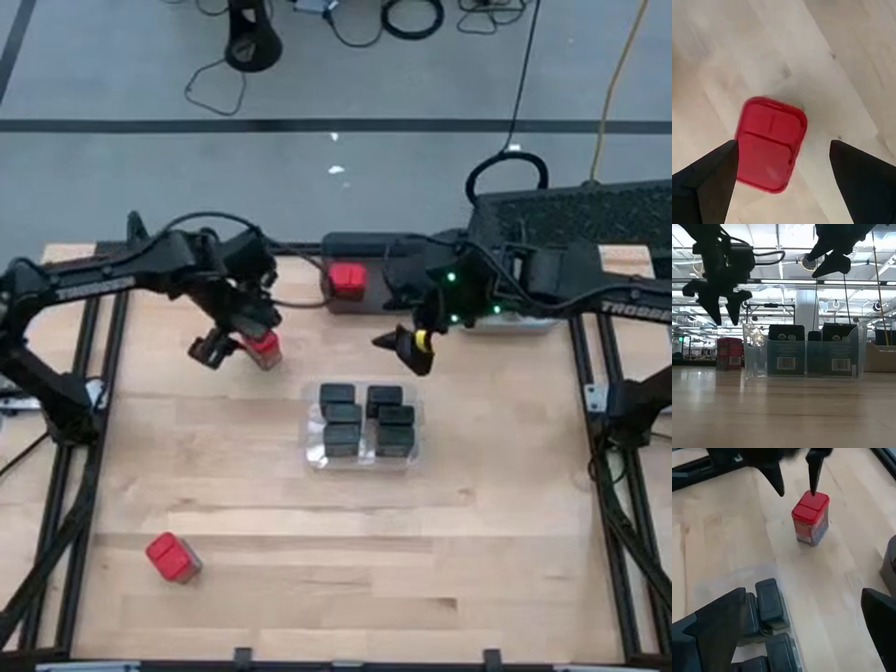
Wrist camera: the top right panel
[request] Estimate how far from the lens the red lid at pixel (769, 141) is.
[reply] About 141 mm from the camera.
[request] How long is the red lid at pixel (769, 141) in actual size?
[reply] It measures roughly 64 mm.
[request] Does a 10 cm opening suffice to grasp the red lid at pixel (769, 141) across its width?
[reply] Yes.
